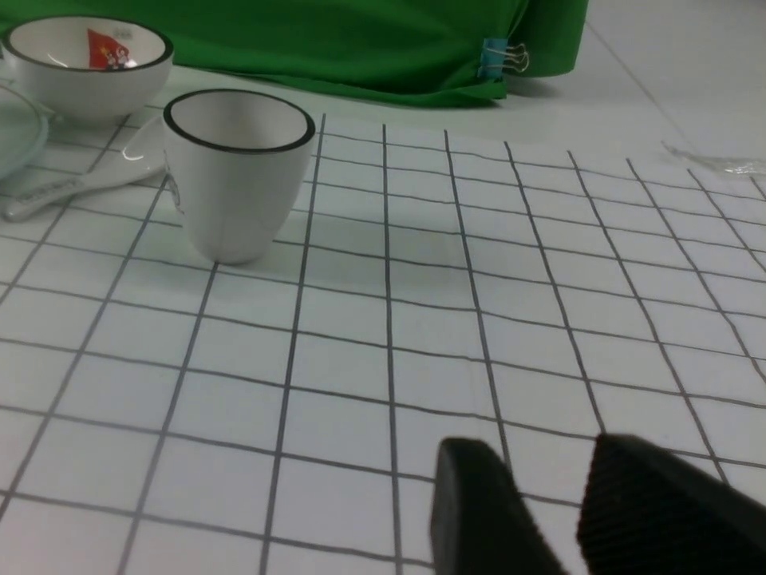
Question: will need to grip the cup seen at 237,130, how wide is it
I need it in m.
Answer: roughly 0.068 m

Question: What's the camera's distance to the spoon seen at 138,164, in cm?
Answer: That's 46.2 cm.

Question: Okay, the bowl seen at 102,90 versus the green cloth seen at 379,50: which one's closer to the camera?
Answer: The bowl is closest.

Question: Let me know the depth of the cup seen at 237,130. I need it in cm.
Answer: Its depth is about 39.9 cm.

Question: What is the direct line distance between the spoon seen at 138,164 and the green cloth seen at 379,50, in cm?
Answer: Straight line: 26.3 cm.

